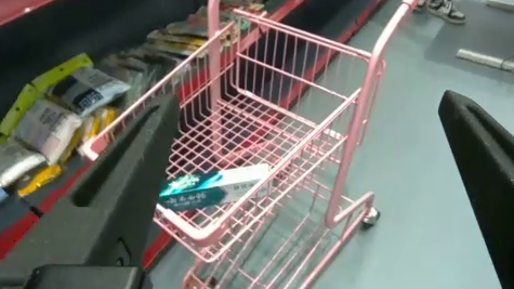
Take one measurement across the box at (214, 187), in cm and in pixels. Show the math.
Actual size: about 5.8 cm
Edges: (213, 173), (217, 203)
Size in the image = sqrt((217 - 213)^2 + (203 - 173)^2) = 30 px
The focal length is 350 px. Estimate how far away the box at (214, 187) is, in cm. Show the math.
Distance from the camera = focal length * actual size / size in the image = 350 * 5.8 / 30 = 67.7 cm
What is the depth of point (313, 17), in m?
1.872
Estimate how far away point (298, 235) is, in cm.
123.3
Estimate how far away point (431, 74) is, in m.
1.720
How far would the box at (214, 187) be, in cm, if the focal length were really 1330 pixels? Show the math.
Distance from the camera = focal length * actual size / size in the image = 1330 * 5.8 / 30 = 257.1 cm
